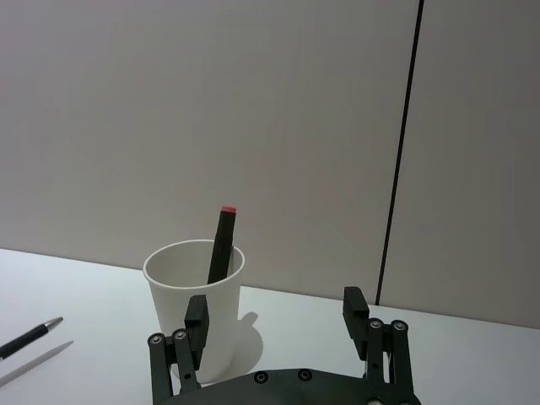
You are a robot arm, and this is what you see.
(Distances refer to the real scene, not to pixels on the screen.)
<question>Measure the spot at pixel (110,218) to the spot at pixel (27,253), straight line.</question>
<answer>Estimated: 17.6cm.</answer>
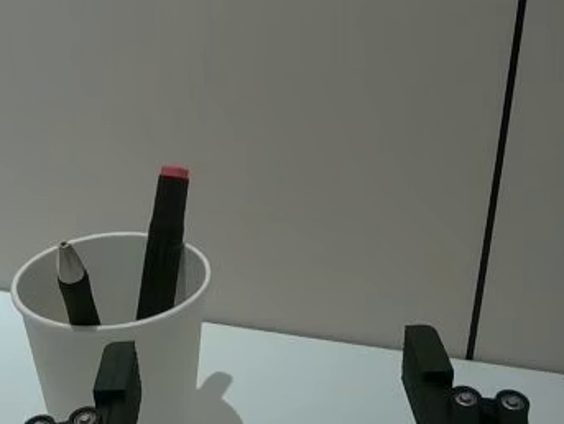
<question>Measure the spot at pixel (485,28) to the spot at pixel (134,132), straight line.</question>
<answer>Estimated: 21.8cm.</answer>
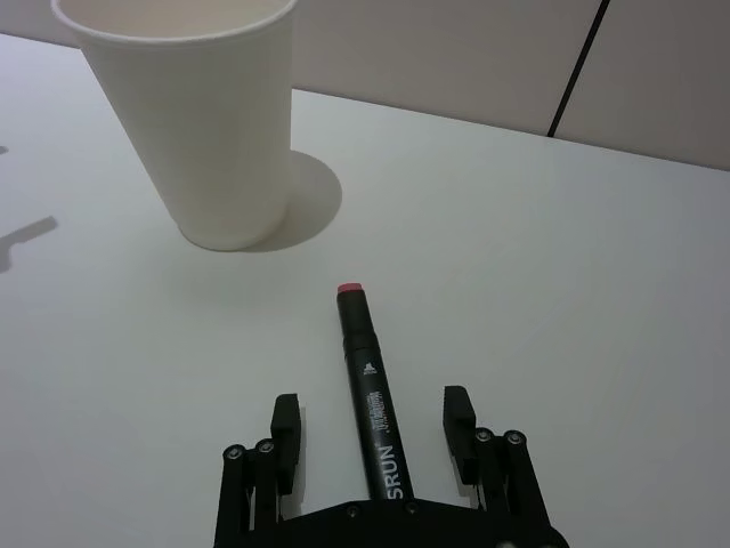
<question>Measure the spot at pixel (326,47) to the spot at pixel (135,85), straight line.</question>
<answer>Estimated: 19.1cm.</answer>
